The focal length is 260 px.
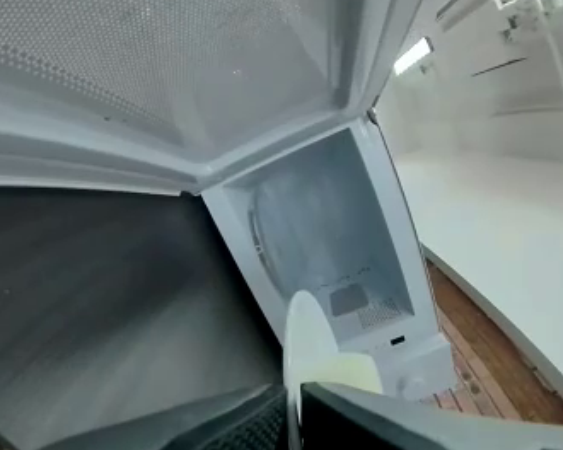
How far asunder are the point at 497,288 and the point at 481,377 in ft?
1.32

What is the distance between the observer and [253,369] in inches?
11.81

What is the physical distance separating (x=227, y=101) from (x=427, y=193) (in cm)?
258.4

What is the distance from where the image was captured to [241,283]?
0.39 metres

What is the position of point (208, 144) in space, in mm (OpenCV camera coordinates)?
(-68, -77, 238)

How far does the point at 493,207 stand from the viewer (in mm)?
1516

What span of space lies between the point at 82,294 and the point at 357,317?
38.6cm

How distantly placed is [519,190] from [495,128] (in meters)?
1.40

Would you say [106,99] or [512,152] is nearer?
[106,99]

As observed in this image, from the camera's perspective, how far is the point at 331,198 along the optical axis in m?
0.59

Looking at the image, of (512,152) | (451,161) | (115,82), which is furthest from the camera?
(451,161)

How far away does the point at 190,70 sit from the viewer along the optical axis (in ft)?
0.44

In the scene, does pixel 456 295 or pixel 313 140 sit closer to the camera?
pixel 313 140

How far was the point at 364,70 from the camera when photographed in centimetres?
18.6

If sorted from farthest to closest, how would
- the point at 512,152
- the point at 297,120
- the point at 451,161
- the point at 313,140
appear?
the point at 451,161, the point at 512,152, the point at 313,140, the point at 297,120

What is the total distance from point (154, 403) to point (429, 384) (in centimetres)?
38.3

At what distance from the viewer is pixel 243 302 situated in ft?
1.19

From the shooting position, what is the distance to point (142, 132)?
6.47 inches

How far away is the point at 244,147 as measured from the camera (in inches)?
10.79

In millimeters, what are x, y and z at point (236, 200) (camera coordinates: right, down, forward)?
(-65, -36, 368)

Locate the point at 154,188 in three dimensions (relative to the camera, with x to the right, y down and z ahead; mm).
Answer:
(-124, -38, 240)

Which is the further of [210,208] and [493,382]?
[493,382]

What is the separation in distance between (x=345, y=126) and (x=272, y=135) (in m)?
0.10
